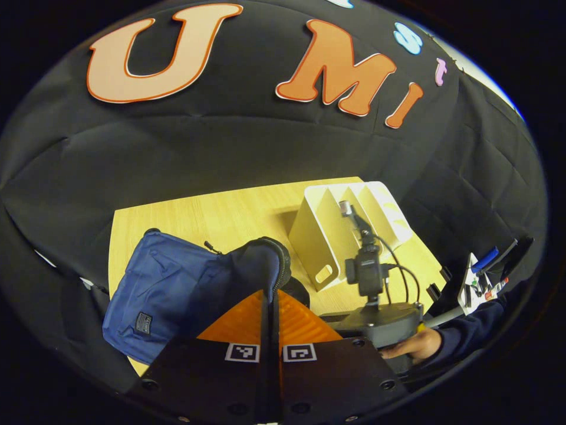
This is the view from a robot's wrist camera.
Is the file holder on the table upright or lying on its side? Upright
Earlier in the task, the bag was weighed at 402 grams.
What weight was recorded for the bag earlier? The bag was recorded at 402 grams.
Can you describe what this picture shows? A gripper is held over a wooden table with a blue bag and a pale file organiser on it, in front of a black cloth backdrop with large letters, while a person's hand holds a device at the right.
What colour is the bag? Dark blue
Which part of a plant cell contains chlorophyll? Chlorophyll is found in the chloroplasts.
Please report the distance between the lens and pixel (144, 188). Use inches. Number only. 18.7
